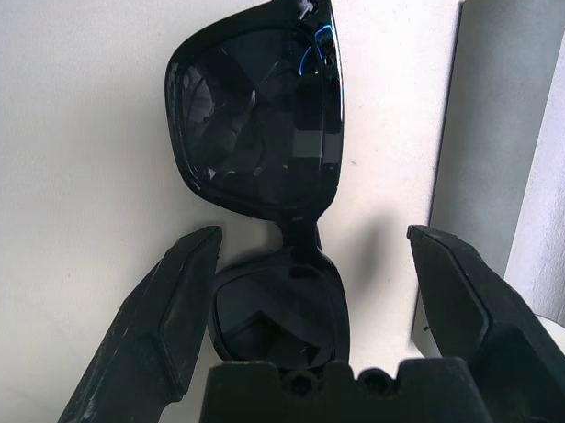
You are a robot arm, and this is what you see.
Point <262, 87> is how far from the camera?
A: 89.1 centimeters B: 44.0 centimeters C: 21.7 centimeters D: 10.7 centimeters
D: 10.7 centimeters
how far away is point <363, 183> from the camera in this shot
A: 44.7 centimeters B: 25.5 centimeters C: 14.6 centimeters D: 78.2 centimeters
C: 14.6 centimeters
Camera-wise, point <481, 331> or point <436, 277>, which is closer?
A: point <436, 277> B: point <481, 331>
B: point <481, 331>
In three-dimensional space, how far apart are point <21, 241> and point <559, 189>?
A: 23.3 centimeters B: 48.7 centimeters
A: 23.3 centimeters
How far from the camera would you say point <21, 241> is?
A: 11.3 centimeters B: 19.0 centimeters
A: 11.3 centimeters
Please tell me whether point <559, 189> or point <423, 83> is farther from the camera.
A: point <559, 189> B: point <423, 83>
A: point <559, 189>
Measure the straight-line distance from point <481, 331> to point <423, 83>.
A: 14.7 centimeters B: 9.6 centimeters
B: 9.6 centimeters
